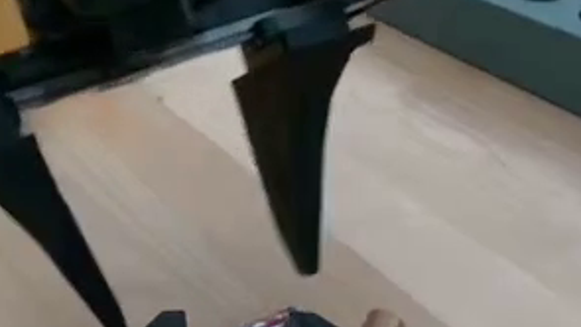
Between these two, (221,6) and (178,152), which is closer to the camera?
(221,6)

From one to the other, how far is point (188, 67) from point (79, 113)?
0.258 ft

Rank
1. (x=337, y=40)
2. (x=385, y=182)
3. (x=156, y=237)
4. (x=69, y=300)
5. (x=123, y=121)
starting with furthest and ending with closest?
(x=123, y=121) → (x=385, y=182) → (x=156, y=237) → (x=69, y=300) → (x=337, y=40)

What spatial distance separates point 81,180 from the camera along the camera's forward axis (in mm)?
291

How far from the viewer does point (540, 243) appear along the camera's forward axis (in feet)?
0.923

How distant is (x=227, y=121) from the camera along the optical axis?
0.343 m

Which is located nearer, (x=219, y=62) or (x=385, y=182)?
(x=385, y=182)

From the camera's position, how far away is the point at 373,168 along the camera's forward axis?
31.7 cm

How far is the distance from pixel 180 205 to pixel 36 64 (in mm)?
122

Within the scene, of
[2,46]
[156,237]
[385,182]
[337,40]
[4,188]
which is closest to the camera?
[4,188]

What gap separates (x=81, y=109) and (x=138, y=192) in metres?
0.084

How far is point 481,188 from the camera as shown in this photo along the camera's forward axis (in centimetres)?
31.0

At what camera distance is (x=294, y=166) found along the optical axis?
201 mm

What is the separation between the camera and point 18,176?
15.7cm

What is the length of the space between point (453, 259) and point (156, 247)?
12.0 cm

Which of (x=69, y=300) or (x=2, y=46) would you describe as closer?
(x=69, y=300)

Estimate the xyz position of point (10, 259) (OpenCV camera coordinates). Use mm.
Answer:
(-113, 38, 244)

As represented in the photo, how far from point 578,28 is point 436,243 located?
161 millimetres

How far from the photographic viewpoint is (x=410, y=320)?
0.783ft

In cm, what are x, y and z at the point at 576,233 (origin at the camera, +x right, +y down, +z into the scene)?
(11.7, 3.0, 28.8)

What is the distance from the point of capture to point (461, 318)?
0.242m

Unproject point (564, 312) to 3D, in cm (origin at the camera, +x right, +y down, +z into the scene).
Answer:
(9.9, 5.5, 24.9)

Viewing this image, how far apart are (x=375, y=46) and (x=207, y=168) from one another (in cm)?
17.1
